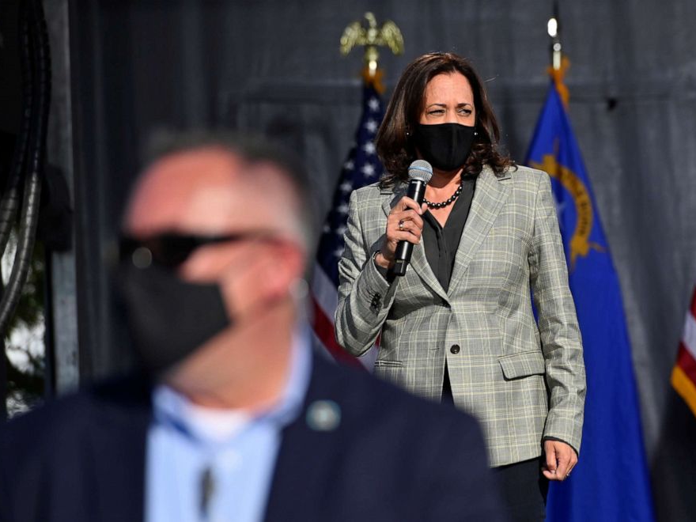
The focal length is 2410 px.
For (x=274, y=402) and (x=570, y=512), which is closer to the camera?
(x=274, y=402)

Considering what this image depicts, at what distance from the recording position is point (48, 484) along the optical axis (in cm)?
275

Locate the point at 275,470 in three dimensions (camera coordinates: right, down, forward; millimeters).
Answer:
(-82, 237, 2739)

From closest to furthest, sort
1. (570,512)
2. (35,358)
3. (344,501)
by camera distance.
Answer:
(344,501) → (570,512) → (35,358)

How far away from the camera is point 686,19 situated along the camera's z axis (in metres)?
10.4

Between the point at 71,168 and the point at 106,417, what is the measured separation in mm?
6828

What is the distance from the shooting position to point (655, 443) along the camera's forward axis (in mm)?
10386

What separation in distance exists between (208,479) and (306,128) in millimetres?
7924

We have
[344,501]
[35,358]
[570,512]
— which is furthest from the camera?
[35,358]

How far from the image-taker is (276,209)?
2832 mm

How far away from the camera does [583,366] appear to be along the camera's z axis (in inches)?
236

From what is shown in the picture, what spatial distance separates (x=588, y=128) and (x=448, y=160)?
4.47 meters

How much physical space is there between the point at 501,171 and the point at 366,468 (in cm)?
353

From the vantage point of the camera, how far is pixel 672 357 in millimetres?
10378

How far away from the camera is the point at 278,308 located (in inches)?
112

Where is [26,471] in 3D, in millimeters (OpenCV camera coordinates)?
(-367, 241, 2755)

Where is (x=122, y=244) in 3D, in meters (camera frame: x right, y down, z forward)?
(-0.26, -0.02, 2.82)

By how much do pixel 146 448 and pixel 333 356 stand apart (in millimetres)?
7011

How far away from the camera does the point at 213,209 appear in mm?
2753

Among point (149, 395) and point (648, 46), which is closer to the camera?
point (149, 395)

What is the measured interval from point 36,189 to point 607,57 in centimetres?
328

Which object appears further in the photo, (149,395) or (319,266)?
(319,266)

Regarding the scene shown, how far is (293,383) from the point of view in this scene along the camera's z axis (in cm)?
287
